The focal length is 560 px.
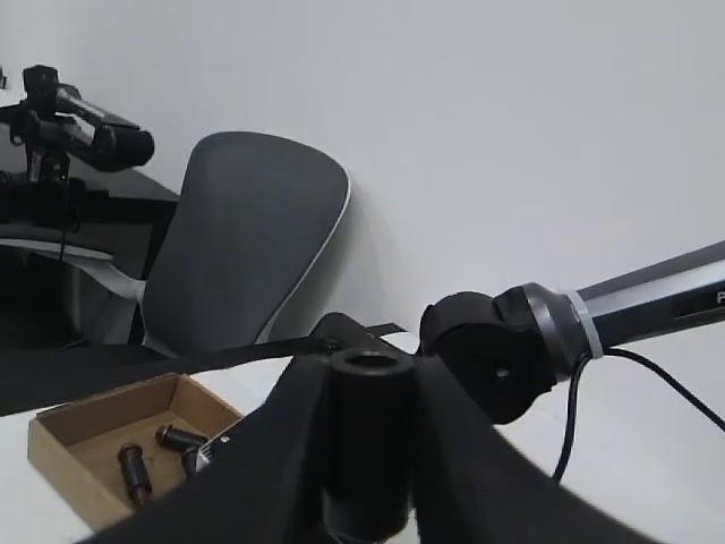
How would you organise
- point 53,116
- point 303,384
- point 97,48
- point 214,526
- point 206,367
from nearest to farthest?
point 214,526
point 303,384
point 206,367
point 53,116
point 97,48

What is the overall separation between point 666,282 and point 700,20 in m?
0.47

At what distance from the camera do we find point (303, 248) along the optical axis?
3.233 ft

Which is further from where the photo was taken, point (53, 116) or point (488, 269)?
point (53, 116)

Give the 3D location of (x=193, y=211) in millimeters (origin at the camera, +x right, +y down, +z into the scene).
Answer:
(-361, -78, 1189)

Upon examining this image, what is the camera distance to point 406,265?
966 millimetres

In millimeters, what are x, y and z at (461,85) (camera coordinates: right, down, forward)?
(154, -256, 884)

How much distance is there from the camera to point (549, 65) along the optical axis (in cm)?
78.9

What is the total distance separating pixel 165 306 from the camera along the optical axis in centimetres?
119.6

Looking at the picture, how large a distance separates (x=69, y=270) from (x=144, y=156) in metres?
0.86

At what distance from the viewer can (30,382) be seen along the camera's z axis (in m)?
0.55

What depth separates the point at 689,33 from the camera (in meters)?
0.67

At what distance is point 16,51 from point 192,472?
219.9 centimetres

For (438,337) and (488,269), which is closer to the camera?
(438,337)

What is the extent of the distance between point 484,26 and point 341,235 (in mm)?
441

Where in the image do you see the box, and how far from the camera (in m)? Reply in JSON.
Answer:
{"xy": [69, 435], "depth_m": 0.484}

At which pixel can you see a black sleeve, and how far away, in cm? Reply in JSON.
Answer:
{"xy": [364, 414], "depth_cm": 10.7}

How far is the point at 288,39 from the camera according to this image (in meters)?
1.13

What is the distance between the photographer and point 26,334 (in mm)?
1785
